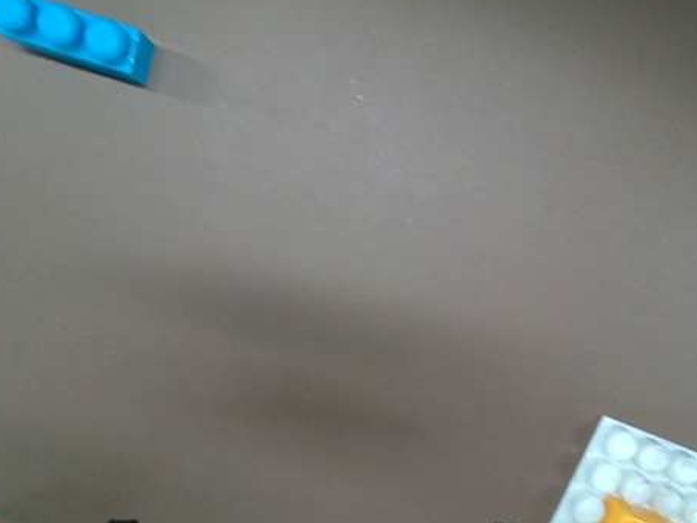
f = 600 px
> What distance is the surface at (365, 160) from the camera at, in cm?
Approx. 47.6 centimeters.
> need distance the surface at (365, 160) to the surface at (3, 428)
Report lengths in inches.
Approx. 14.6 inches.
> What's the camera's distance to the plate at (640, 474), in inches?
Approx. 19.9 inches.
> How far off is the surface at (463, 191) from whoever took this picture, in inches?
Approx. 18.9 inches.
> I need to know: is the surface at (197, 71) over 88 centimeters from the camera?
Nope.
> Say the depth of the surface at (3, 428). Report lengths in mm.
Approx. 486 millimeters.
